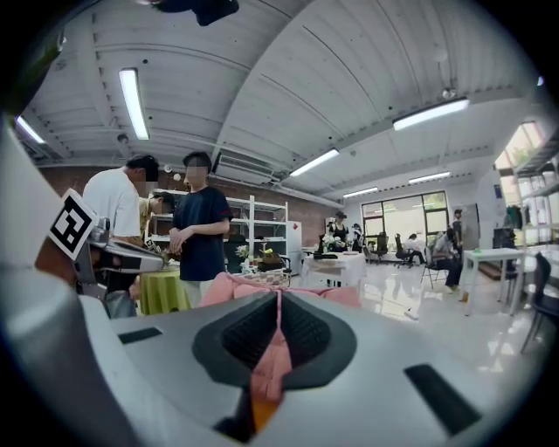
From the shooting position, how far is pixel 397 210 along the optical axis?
3.593 m

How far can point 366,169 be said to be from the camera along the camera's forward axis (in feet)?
9.909

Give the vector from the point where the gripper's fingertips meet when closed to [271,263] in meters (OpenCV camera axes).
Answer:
(-0.113, 0.391, 1.397)

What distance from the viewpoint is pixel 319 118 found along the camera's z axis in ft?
5.388

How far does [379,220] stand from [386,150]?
2.766 meters

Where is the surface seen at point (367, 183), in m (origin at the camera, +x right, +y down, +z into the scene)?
(2.681, -1.301, 3.604)

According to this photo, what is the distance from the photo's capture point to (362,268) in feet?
5.474

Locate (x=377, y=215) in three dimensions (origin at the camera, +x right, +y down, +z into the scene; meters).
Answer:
(3.483, -0.367, 4.153)

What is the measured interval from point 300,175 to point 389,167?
2.430 metres

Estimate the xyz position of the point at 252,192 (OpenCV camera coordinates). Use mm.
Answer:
(-756, -867, 3379)

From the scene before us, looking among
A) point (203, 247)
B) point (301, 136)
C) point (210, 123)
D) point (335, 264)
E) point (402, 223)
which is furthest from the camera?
point (402, 223)

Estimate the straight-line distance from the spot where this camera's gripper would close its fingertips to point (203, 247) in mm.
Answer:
830

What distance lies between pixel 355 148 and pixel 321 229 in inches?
124.43

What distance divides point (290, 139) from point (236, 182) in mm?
1638

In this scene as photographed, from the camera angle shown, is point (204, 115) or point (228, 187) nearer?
point (204, 115)

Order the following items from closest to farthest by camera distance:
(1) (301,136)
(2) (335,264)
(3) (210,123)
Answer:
(2) (335,264) → (3) (210,123) → (1) (301,136)

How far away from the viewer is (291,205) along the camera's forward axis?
412.9 cm

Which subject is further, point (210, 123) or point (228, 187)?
point (228, 187)

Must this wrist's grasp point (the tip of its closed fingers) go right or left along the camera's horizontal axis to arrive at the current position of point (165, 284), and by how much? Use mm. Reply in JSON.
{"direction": "left", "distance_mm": 968}

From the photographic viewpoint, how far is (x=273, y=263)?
4.946 feet

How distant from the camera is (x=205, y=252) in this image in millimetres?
769

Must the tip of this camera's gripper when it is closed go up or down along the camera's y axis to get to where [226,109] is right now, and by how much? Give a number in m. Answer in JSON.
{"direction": "up", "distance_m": 1.683}

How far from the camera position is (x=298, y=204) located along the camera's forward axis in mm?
4316

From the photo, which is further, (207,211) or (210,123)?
(210,123)

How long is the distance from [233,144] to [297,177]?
2.026 metres

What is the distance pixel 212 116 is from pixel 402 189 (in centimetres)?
545.8

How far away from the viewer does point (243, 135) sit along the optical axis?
2011 mm
